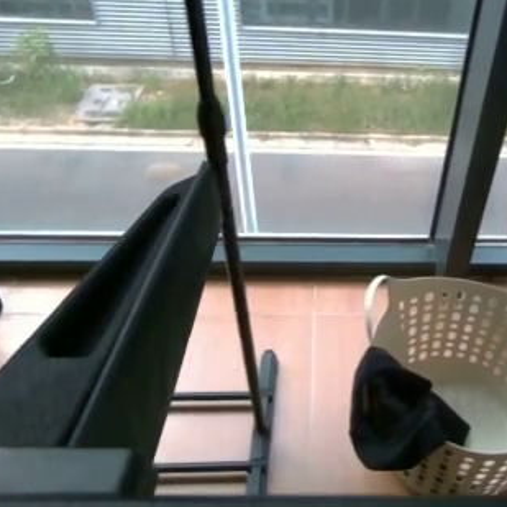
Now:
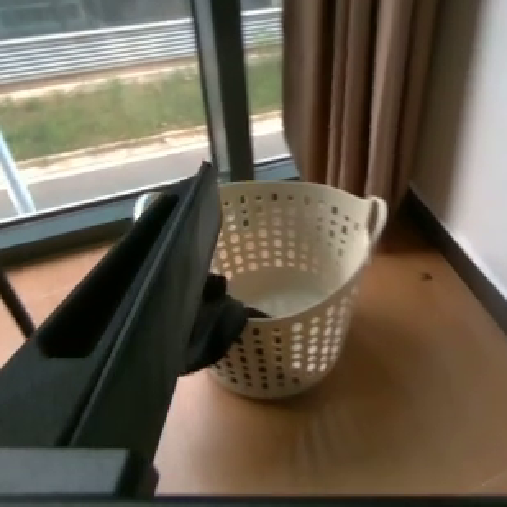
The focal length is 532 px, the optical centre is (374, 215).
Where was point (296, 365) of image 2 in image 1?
[473, 488]
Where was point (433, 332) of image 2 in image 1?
out of view
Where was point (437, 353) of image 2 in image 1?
out of view
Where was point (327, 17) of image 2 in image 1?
out of view
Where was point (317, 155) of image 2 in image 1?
out of view
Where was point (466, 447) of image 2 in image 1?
out of view
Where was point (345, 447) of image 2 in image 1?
out of view
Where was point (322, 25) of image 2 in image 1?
out of view
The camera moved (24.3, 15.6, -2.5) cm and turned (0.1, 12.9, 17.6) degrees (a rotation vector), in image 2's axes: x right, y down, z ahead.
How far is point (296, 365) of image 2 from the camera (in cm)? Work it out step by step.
Same point in image 1: (473, 488)
Lens distortion: small
With the camera's turn undone = (473, 488) rotated by (-0.1, -12.9, -17.6) degrees = (429, 457)
Disparity in x = 429 - 296 = 133 px
Pixels from centre = 429 - 374 = 55 px
Depth = (focal length · move right - pixels from centre · move ahead) / disparity = (532 · 24.3 - 55 · (-2.5)) / 133 = (12927.6 - (-137.5)) / 133 = 13065.1 / 133 = 98.2 cm
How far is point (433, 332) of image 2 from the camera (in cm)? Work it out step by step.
Same point in image 1: out of view, so can't triangulate
Depth by eye ≈ 121.5 cm
